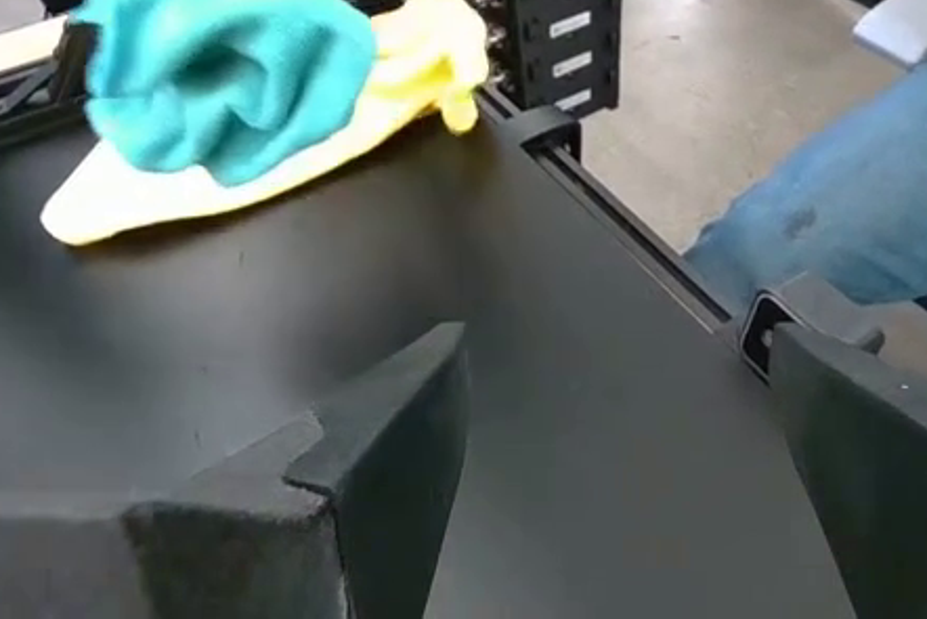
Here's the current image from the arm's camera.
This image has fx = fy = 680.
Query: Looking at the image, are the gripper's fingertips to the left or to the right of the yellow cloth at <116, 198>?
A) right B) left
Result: A
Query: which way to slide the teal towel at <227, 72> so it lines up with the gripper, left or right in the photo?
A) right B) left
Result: A
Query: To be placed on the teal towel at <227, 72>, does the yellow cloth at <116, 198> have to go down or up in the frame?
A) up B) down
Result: A
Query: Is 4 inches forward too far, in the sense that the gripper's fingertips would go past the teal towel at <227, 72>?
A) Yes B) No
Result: B
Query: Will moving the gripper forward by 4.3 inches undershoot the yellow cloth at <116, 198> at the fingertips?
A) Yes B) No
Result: A
